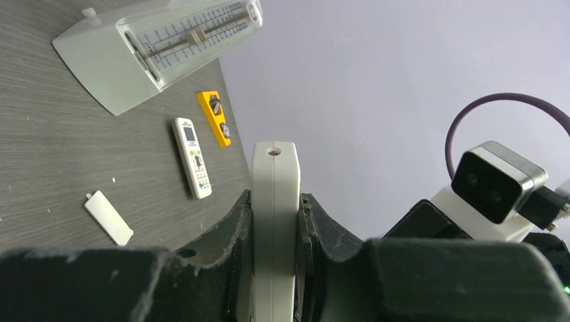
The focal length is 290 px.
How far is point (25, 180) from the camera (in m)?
0.222
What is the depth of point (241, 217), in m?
0.109
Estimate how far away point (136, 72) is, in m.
0.304
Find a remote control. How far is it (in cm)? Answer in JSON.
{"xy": [196, 174], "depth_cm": 45.2}
